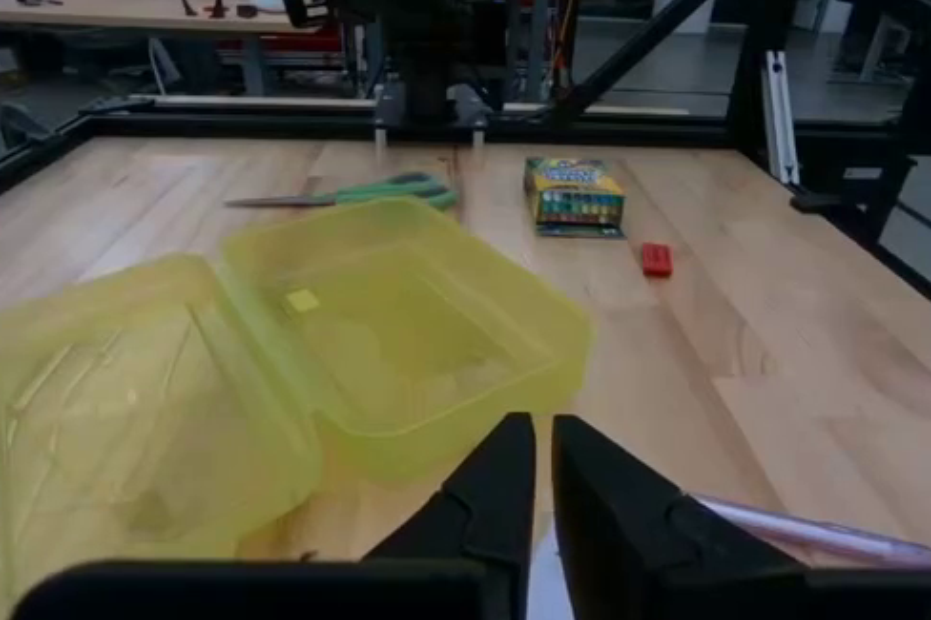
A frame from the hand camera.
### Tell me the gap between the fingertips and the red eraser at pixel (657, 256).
Distance is 0.386 metres.

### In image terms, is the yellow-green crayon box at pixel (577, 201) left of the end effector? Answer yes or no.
No.

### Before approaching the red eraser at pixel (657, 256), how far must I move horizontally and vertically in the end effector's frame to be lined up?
You'd move 0.112 metres to the right and 0.044 metres down.

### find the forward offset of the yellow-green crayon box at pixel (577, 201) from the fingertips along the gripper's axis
0.421 metres along the approach axis.

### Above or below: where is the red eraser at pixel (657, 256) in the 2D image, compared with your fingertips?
The red eraser at pixel (657, 256) appears above the fingertips in the 2D image.

